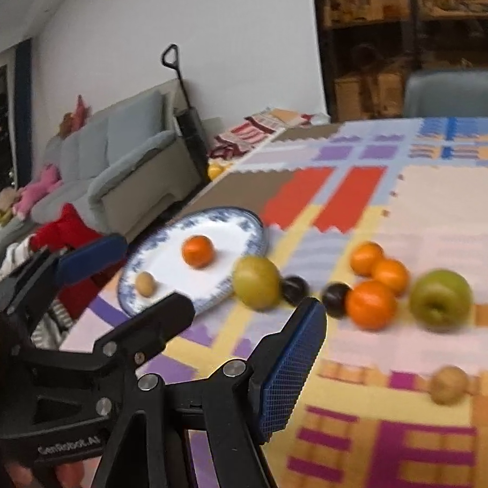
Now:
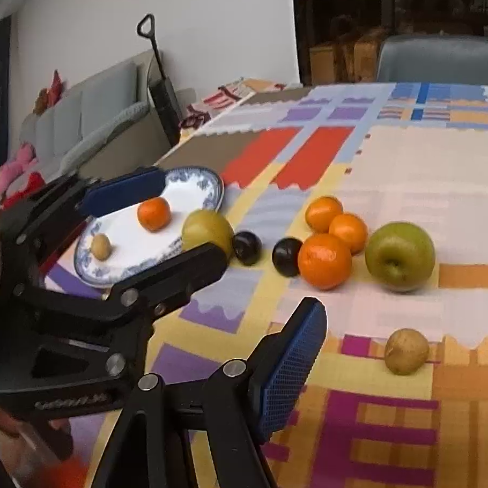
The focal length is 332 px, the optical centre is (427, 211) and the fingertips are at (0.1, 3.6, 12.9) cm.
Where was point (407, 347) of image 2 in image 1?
[448, 381]
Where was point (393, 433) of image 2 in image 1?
[437, 455]
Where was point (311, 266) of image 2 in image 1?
[359, 311]
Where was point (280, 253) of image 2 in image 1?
[329, 297]
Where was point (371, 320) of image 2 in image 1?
[415, 357]
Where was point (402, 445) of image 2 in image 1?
[445, 466]
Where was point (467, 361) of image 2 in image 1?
out of view
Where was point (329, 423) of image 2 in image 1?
[380, 449]
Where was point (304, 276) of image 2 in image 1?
[352, 318]
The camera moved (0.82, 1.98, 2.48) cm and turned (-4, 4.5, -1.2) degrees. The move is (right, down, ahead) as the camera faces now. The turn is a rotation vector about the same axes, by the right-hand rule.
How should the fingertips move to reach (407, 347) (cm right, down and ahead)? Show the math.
Match in image 1: (448, 381)
Lens distortion: too large to triangulate
Depth by eye ≈ 17.2 cm
Right of the camera ≈ -1.1 cm
Down from the camera ≈ 7.5 cm
Offset = (right, down, depth) - fingertips = (-1.1, 7.5, 17.2) - (0.1, 3.6, 12.9) = (-1.2, 3.9, 4.3) cm
Is that point where the fingertips would close? no
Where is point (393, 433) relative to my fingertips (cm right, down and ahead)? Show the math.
Match in image 1: (437, 455)
Lens distortion: too large to triangulate
Depth by eye ≈ 15.0 cm
Right of the camera ≈ -1.8 cm
Down from the camera ≈ 12.0 cm
Offset = (right, down, depth) - fingertips = (-1.8, 12.0, 15.0) - (0.1, 3.6, 12.9) = (-1.9, 8.4, 2.1) cm
Is that point where the fingertips would close? no
